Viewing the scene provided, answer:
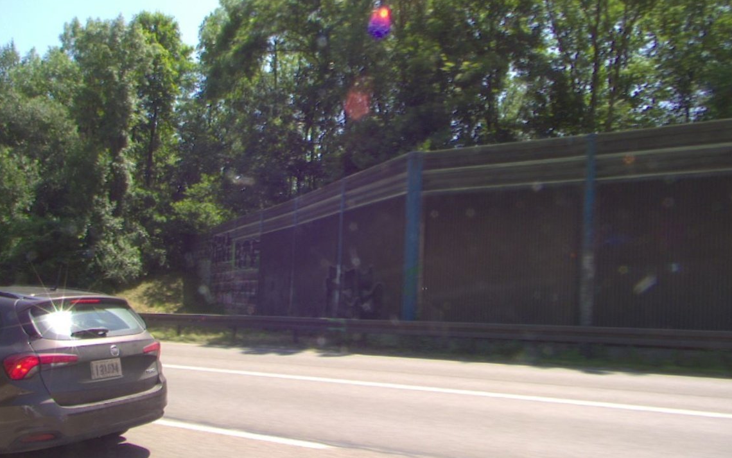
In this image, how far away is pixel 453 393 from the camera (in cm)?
910

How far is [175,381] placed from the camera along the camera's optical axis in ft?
17.2

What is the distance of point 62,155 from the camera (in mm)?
37529

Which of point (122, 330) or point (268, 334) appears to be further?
point (268, 334)

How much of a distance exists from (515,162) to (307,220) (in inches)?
361

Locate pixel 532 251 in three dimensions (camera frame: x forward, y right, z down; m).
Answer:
(14.99, 3.79, 0.52)

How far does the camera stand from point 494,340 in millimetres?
14242

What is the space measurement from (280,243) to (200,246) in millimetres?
13943

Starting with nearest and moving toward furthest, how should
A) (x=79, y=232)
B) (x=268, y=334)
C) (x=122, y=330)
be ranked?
(x=122, y=330) < (x=268, y=334) < (x=79, y=232)

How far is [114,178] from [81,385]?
35.2 meters

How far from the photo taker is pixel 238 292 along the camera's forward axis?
29.4m

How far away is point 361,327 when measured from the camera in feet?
49.5

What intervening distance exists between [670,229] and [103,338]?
1237cm

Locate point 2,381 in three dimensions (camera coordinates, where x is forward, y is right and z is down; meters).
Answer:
(4.84, -3.00, 1.20)

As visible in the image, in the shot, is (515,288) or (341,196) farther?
(341,196)

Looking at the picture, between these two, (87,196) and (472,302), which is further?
(87,196)

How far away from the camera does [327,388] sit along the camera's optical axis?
30.8ft

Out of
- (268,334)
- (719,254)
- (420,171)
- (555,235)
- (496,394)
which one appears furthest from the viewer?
(268,334)

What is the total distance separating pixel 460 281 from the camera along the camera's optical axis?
1562 cm

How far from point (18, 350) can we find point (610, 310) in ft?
40.9

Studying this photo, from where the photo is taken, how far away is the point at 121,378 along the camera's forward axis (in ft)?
15.5

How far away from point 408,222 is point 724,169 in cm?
680

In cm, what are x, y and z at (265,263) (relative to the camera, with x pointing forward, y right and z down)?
(2611, -425, 139)
